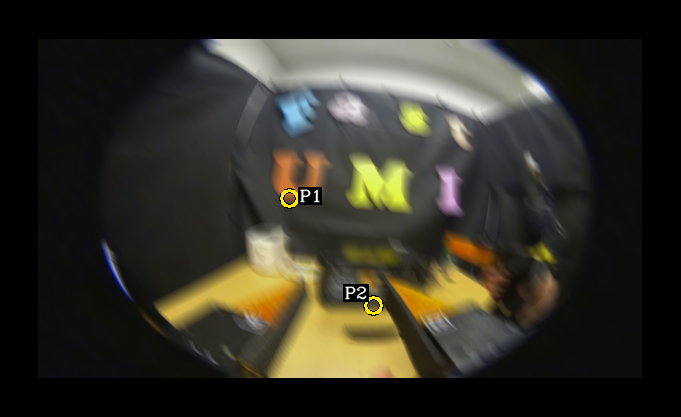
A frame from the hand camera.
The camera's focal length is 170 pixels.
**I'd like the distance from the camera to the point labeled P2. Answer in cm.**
40.7 cm

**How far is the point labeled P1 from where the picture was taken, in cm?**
88.2 cm

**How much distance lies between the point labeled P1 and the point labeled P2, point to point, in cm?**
72.1 cm

